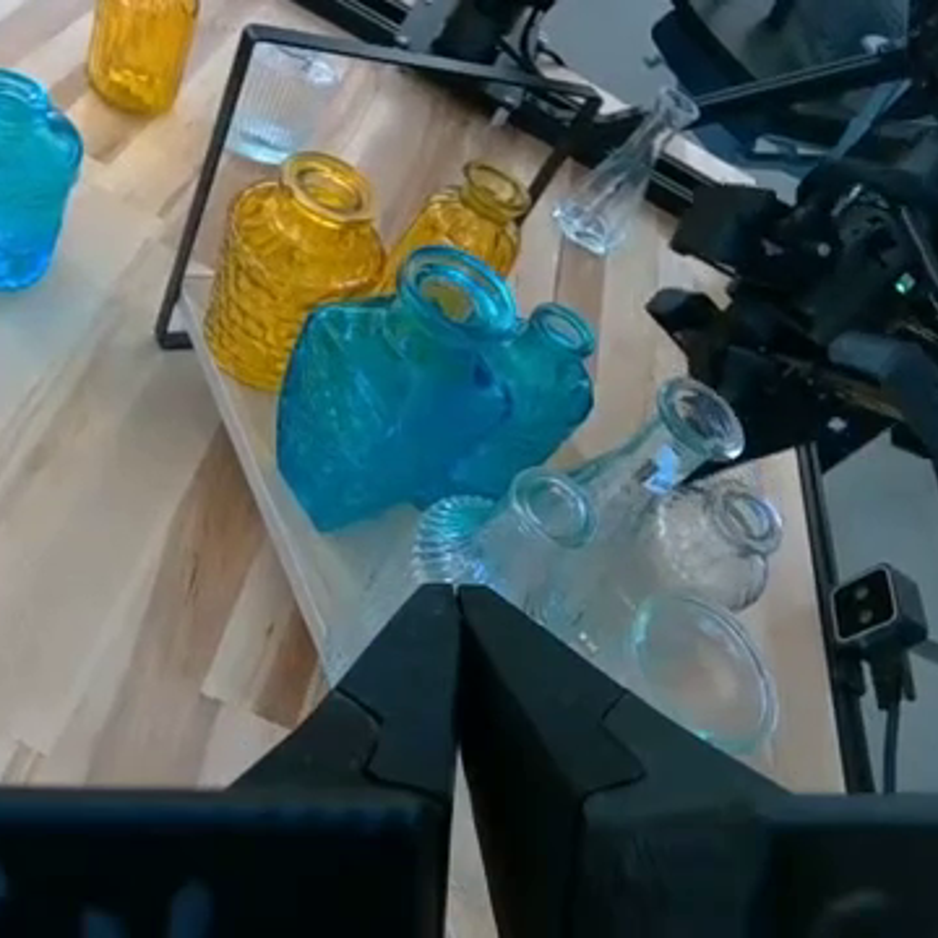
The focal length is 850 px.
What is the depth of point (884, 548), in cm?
225.4
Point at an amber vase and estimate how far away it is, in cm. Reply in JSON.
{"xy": [303, 259], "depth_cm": 35.7}
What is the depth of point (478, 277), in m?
0.31
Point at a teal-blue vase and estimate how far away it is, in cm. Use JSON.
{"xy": [1, 142], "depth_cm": 37.8}
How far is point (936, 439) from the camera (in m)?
0.33
